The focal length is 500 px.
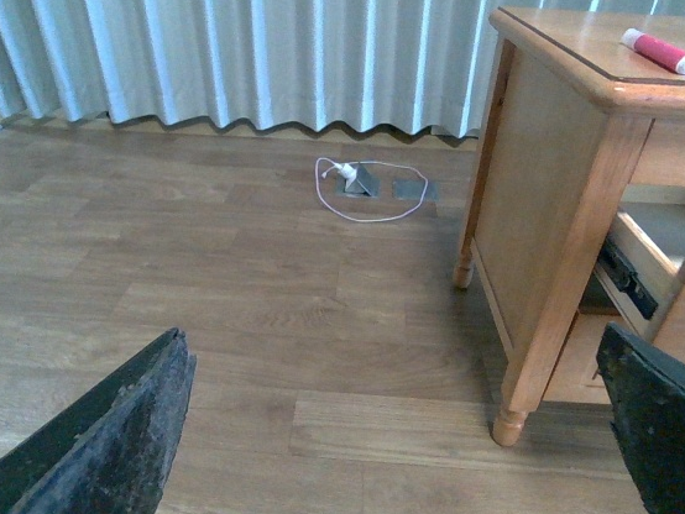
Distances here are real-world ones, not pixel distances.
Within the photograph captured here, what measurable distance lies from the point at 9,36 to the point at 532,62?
5.060 ft

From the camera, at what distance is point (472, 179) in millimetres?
867

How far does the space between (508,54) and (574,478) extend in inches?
23.08

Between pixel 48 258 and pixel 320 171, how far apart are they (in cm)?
73.5

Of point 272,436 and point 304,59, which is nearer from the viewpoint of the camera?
point 272,436

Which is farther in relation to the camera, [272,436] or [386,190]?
[386,190]

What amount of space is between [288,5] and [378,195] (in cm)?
63.3

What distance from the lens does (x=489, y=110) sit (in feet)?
2.49

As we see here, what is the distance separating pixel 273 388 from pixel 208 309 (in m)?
0.23

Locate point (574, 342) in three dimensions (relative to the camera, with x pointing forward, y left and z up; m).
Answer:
(0.558, -0.262, -0.097)

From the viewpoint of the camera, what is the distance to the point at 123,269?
1.01 metres

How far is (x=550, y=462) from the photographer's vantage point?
679 mm

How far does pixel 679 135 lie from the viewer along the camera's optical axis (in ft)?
1.36

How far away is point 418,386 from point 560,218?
1.297ft

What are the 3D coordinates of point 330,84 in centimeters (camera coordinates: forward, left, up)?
(156.3, 3.7, 55.0)

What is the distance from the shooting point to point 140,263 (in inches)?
40.47

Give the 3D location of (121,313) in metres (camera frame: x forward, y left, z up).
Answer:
(0.907, 0.407, -0.104)

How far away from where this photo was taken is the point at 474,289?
3.298 ft

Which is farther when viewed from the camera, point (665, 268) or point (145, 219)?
point (145, 219)

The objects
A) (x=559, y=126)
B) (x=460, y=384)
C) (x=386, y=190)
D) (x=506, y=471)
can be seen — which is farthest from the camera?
(x=386, y=190)

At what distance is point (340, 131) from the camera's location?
67.23 inches

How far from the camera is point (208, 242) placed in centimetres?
110.4

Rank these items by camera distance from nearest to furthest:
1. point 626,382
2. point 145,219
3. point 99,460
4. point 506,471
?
point 99,460 < point 626,382 < point 506,471 < point 145,219
